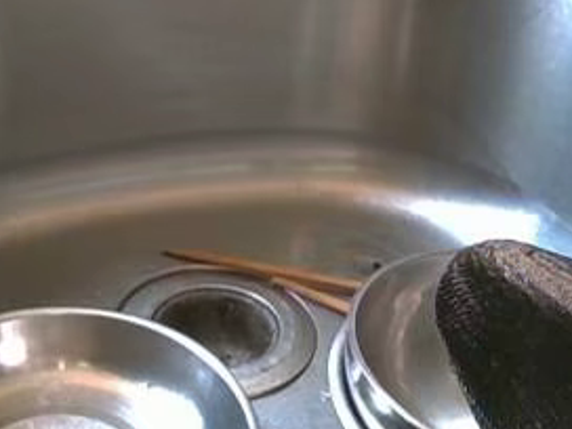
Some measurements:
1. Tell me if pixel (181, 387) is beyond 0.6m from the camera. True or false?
false
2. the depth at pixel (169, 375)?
Roughly 40.5cm from the viewpoint.
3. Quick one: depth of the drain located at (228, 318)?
47.5cm from the camera.
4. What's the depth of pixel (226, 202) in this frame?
Roughly 54.8cm.
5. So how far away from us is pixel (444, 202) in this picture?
Around 54.0cm.
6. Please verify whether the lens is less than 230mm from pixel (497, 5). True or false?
false
